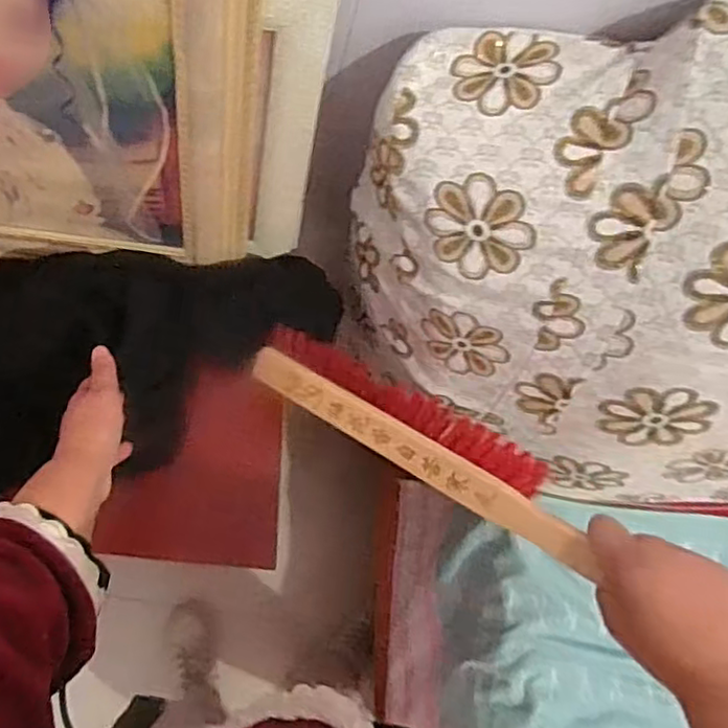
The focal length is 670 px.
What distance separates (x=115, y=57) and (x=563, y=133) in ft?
1.19

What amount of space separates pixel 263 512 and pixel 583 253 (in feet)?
1.34

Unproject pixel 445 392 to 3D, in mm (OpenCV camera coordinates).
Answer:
(75, 27, 768)

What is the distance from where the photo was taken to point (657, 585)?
21.01 inches

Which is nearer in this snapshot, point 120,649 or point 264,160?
point 264,160

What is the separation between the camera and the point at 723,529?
95.0 centimetres

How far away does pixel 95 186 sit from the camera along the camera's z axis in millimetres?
627

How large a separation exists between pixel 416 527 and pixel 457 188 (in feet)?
2.14

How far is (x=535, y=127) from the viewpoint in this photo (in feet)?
1.83

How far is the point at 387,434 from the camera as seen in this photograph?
619 mm

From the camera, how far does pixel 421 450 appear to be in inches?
24.06

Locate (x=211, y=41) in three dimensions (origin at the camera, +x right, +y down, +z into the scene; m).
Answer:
(-0.117, -0.249, 0.479)

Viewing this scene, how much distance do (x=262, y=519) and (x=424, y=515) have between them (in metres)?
0.40

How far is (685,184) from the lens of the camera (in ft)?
1.81

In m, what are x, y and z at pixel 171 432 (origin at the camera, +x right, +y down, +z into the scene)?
(-0.223, 0.077, 0.741)

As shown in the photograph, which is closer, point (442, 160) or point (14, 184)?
point (442, 160)

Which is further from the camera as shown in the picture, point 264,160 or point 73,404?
point 264,160

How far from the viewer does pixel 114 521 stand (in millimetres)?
724

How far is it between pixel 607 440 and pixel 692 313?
17.7 centimetres

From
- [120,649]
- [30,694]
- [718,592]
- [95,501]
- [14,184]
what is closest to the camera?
[30,694]

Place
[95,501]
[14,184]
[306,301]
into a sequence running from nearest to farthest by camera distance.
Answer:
[95,501], [14,184], [306,301]

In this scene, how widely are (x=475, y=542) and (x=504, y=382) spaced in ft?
1.00

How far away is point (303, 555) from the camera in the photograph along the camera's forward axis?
4.565 ft
